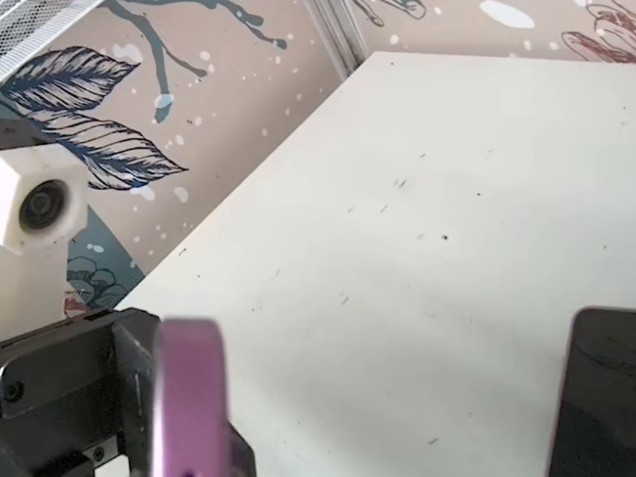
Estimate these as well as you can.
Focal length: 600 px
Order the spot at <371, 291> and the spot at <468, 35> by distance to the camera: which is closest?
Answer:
The spot at <371, 291>
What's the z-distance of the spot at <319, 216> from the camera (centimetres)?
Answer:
71.3 cm
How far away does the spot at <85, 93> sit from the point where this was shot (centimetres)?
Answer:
73.3 cm
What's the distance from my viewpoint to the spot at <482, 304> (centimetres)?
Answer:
54.3 cm
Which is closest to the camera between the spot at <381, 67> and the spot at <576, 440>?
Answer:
The spot at <576, 440>
